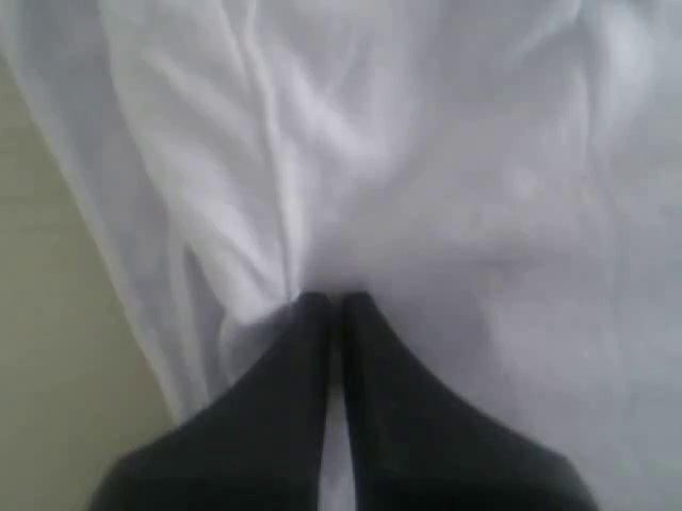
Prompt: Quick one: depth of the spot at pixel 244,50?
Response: Approximately 12.6 centimeters

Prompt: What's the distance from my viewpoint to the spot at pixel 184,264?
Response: Approximately 13.0 centimeters

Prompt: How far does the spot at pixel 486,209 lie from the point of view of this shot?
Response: Approximately 14.2 centimeters

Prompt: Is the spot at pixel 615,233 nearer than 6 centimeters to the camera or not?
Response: No

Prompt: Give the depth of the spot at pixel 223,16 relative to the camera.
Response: Approximately 12.3 centimeters

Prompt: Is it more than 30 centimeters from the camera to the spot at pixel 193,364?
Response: No

